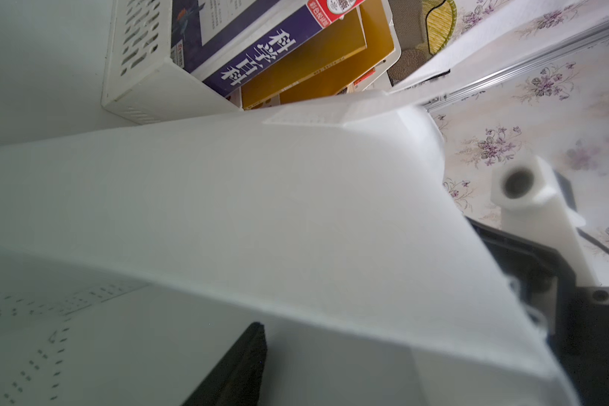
Operator: Compute the distance between the fingertips and the perforated basket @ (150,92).
Robot: 0.253 meters
